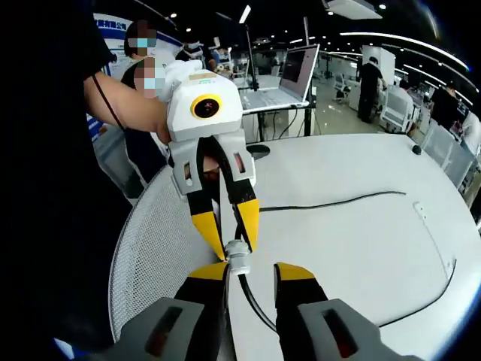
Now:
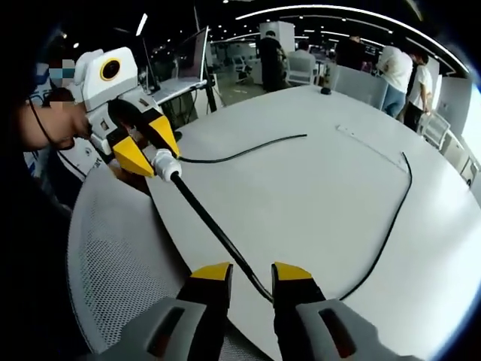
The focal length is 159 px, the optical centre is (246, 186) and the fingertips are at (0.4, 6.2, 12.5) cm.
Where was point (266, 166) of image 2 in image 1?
[337, 228]
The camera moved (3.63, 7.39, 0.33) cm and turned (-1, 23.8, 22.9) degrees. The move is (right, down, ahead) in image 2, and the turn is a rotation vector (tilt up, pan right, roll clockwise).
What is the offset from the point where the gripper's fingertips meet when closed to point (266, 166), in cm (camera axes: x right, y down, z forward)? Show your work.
Match in image 1: (337, 228)
Lens distortion: large, but it has little effect on this depth
Corrected for the turn = (337, 228) rotated by (1, -23.8, -22.9) degrees = (271, 198)
Shift in y = 198 − 166 = 32 px
Pixels from centre = 198 − 186 = 12 px
Depth = (focal length × move down − pixels from centre × move ahead) ÷ shift = (159 × 7.39 − 12 × 0.33) ÷ 32 = (1175.01 − 3.96) ÷ 32 = 1171.05 ÷ 32 = 36.6 cm
Right of the camera = (x − centre x) × depth ÷ focal length = (266 − 246) × 36.6 ÷ 159 = 4.6 cm
Down from the camera = (y − centre y) × depth ÷ focal length = (166 − 186) × 36.6 ÷ 159 = -4.6 cm
From the fingertips = (right, down, depth) − fingertips = (4.6, -4.6, 36.6) − (0.4, 6.2, 12.5) = (4.2, -10.8, 24.1) cm
Between the fingers? no
